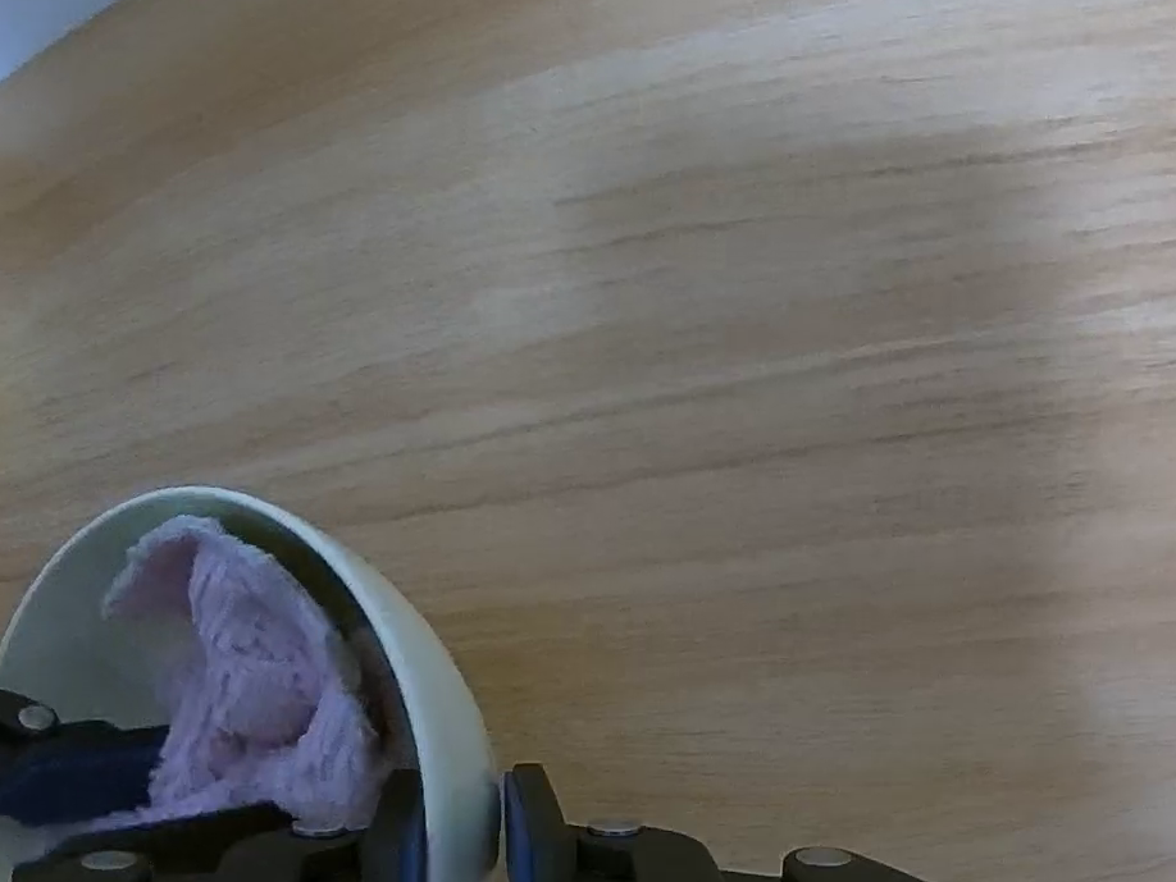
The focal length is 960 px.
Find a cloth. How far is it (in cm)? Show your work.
Position in the image: (264, 709)
Opposite edges: (211, 519), (269, 802)
Size in pixels = √((269 - 211)² + (802 - 519)²) = 289 px
Real size ≈ 4.8 cm
Depth = focal length × real size / size in pixels = 960 × 4.8 / 289 = 15.9 cm
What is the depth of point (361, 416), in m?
0.23
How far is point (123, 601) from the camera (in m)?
0.17
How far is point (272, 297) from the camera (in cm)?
25.3
